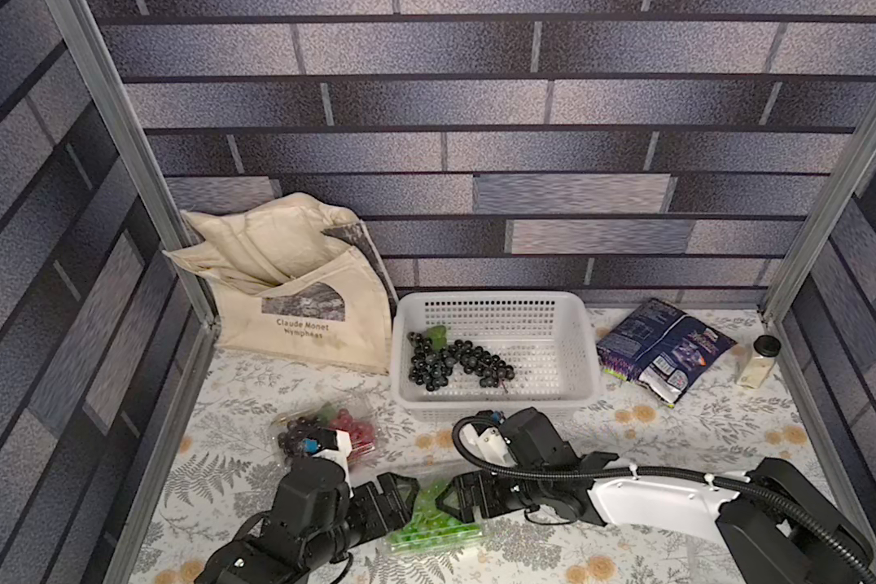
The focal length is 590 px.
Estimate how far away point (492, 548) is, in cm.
91.3
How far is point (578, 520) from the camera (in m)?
0.69
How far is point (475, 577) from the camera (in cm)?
88.5
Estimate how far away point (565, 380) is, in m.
1.11
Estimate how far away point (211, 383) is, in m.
1.12
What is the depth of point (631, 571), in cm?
89.0
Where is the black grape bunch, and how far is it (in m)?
(432, 356), 1.047 m
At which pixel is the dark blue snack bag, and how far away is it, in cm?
(672, 353), 110.7 cm
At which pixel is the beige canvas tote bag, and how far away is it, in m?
(321, 296), 1.083 m
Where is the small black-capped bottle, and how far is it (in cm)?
(764, 349), 104.3 cm
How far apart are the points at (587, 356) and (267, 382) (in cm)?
59.8
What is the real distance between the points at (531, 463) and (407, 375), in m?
0.36
